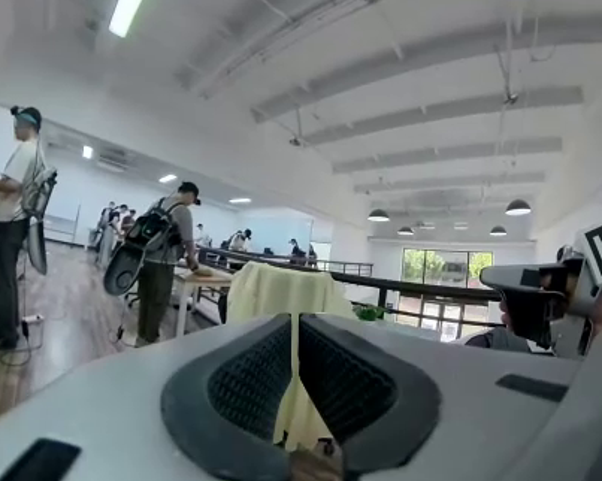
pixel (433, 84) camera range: 2.67m
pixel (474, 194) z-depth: 5.67m
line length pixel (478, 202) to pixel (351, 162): 4.15m
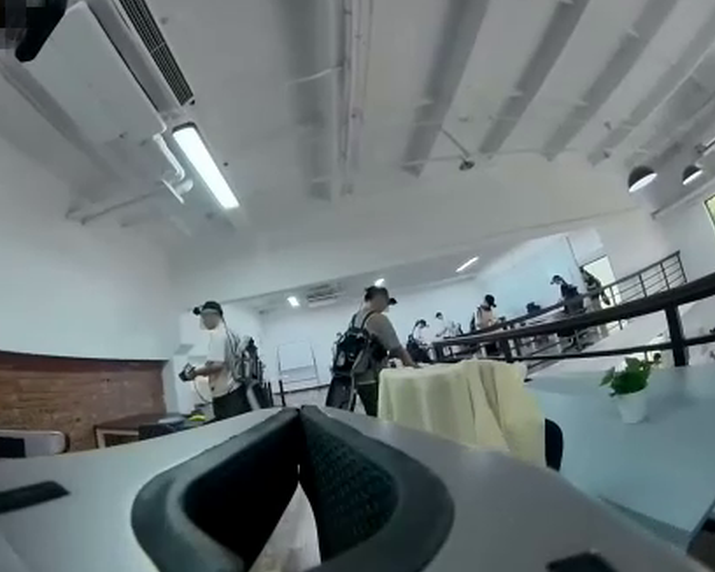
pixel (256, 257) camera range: 3.73m
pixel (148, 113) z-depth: 1.19m
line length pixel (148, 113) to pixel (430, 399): 2.12m
